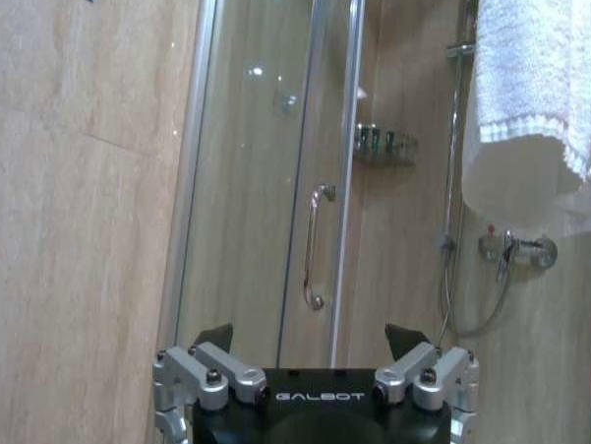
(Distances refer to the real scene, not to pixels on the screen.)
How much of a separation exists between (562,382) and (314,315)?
2.803ft

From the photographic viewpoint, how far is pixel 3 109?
588 mm

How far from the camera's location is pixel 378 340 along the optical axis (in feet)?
4.226

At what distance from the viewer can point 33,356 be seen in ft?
2.053

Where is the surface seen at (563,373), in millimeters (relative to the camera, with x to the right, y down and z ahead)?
(772, 327, 913)

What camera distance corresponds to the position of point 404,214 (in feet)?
4.247

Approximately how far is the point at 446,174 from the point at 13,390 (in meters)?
1.303

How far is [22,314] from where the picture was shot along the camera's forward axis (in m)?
0.612

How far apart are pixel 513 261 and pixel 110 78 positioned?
1.182 metres

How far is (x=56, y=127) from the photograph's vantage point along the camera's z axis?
641 millimetres

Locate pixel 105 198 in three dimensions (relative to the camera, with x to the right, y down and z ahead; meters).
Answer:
(-0.420, -0.039, 0.704)

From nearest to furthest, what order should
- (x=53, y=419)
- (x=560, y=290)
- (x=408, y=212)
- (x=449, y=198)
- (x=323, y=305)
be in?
(x=323, y=305)
(x=53, y=419)
(x=560, y=290)
(x=449, y=198)
(x=408, y=212)

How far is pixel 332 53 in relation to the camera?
576 mm

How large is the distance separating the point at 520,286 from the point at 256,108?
912mm

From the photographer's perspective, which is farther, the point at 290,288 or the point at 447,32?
the point at 447,32

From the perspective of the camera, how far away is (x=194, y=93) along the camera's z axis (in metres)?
0.824

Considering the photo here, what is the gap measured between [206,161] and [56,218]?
0.329 metres

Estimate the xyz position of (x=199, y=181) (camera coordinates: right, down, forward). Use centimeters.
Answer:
(-24.4, -7.7, 81.3)

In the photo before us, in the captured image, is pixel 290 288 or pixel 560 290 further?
pixel 560 290

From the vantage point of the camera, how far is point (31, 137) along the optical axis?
61.6cm

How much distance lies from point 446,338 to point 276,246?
808 mm

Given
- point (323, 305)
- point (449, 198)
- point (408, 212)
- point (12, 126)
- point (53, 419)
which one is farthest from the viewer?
point (408, 212)

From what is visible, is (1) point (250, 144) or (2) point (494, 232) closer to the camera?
(1) point (250, 144)
